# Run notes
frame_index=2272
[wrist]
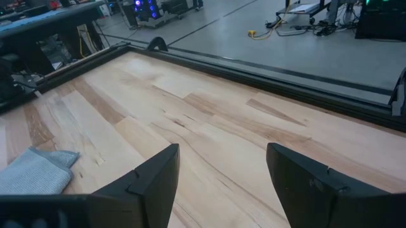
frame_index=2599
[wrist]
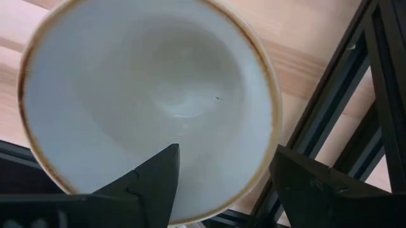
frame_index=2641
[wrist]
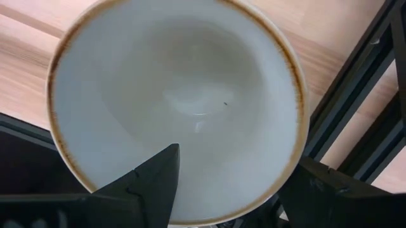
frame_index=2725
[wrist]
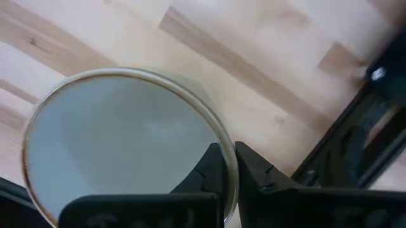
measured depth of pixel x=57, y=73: 20.5 centimeters
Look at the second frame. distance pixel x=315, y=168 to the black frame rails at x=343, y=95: 12.3 centimeters
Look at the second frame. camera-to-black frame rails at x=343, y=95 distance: 16.5 centimeters
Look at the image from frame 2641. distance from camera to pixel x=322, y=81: 17.8 centimeters
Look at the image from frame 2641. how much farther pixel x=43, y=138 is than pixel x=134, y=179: 15.2 centimeters
